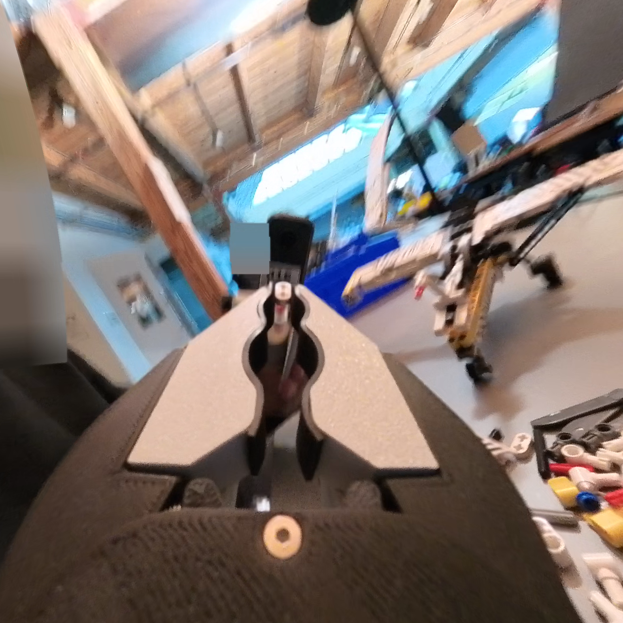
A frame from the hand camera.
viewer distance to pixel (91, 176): 4.20 metres
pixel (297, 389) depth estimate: 0.24 metres
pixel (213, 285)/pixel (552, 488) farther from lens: pixel (213, 285)
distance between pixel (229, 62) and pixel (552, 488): 4.72 metres
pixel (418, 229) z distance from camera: 1.33 metres
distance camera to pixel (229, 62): 3.67 metres
